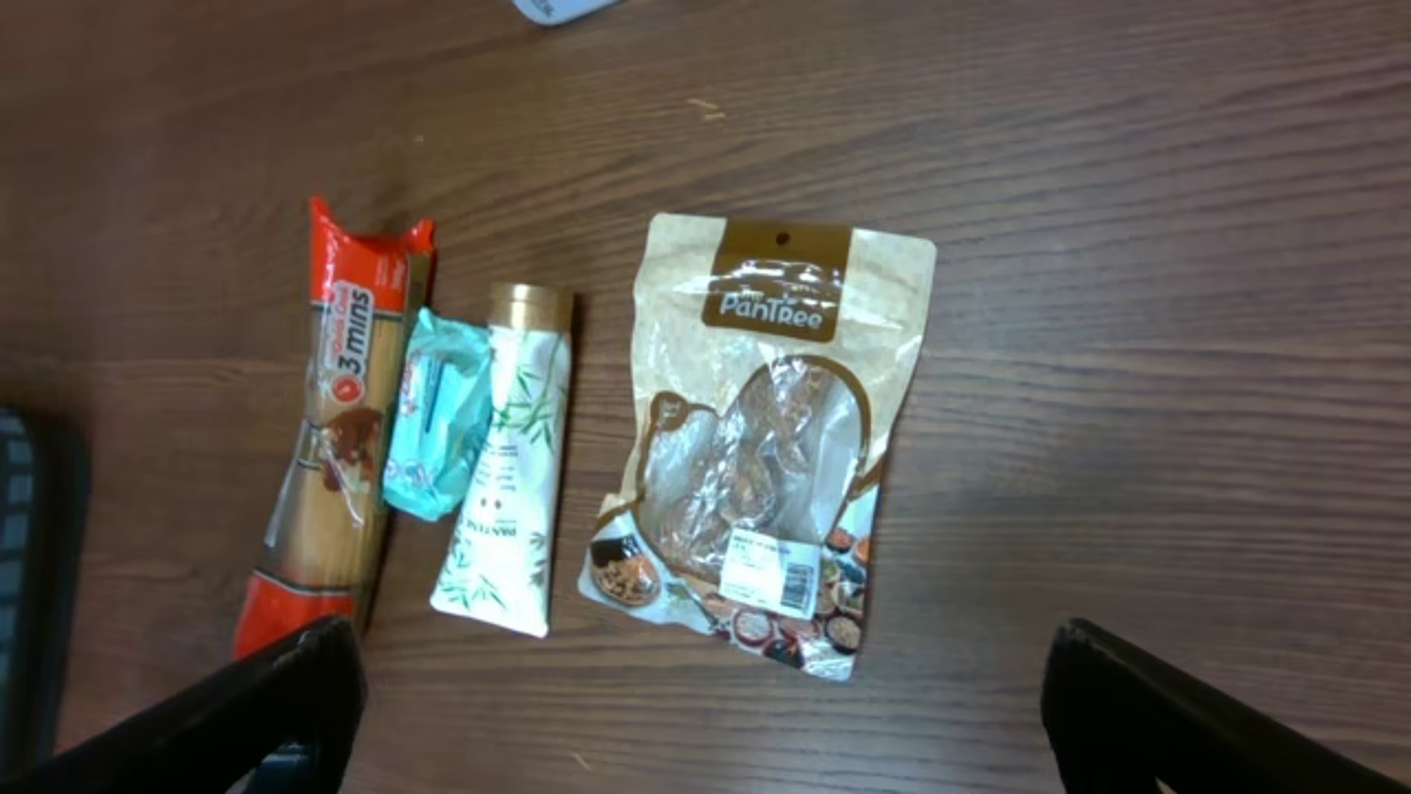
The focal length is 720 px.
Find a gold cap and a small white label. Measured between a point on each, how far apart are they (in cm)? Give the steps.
Gold cap: at (532, 307), depth ≈ 40.5 cm
Small white label: at (772, 565), depth ≈ 36.4 cm
Offset across the image ≈ 18.9 cm
Depth offset = 40.5 − 36.4 = 4.1 cm
Total distance = √(offset across the image² + depth offset²) = √(18.9² + 4.1²) = 19.3 cm
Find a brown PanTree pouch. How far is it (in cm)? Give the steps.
Location: (781, 305)
Edges: (714, 634), (796, 226)
Size in the image = √((796 − 714)² + (634 − 226)²) = 416 px
Real size ≈ 22.2 cm
Depth = focal length × real size / size in the image = 720 × 22.2 / 416 = 38.4 cm
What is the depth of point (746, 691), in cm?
39.8
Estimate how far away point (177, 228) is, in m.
0.580
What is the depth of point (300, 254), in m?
0.530
